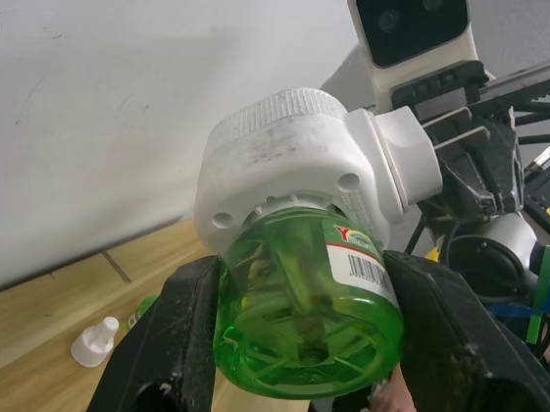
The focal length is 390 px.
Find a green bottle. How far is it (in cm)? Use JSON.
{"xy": [311, 323], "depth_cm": 7.4}
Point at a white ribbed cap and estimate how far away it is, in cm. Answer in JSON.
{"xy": [90, 348], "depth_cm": 31.1}
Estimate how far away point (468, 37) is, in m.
0.145
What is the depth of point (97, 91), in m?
0.240
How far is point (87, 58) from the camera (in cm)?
21.5
